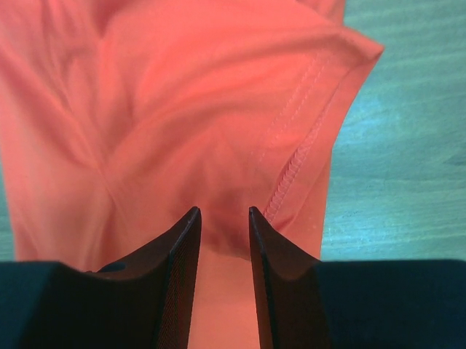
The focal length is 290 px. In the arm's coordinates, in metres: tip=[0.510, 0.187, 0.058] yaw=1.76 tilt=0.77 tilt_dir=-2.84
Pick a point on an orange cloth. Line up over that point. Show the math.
Orange cloth: at (148, 109)
Where the gripper would land: (229, 203)
Gap right in the image ≈ -0.048 m
Gap up in the image ≈ 0.057 m
Image right, in the arm's axes = (cos(yaw), sin(yaw)) = (cos(1.76), sin(1.76)) = (-0.188, 0.982)
Image up, in the arm's axes = (-sin(yaw), cos(yaw)) = (-0.982, -0.188)
Move = gap right * image right + gap up * image up = -0.048 * (-0.188, 0.982) + 0.057 * (-0.982, -0.188) = (-0.047, -0.058) m
New position = tip + move = (0.510, 0.187) + (-0.047, -0.058) = (0.463, 0.129) m
Length of the move = sqrt((-0.047)^2 + (-0.058)^2) = 0.075 m
Already lined up (within 0.02 m)? 0.075 >= 0.02, so no
